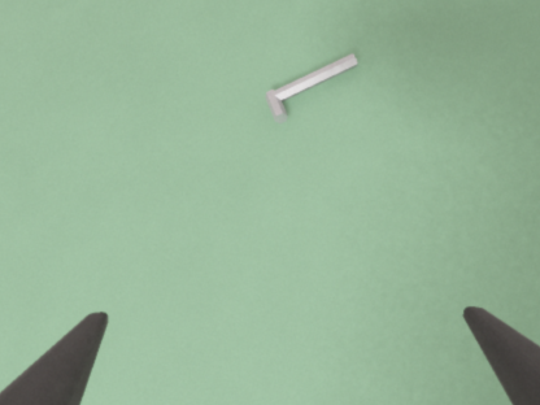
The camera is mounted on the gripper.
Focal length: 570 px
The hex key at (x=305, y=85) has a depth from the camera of 0.376 meters.
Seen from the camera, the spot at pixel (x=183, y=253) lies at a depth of 0.338 meters.
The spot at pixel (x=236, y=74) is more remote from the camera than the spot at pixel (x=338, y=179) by 0.086 meters.
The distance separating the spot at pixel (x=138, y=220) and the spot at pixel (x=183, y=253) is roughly 0.048 meters.
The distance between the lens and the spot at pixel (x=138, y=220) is 0.367 meters.
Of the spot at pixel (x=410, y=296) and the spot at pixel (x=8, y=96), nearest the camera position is the spot at pixel (x=410, y=296).
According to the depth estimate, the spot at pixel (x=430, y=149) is 0.320 meters from the camera.
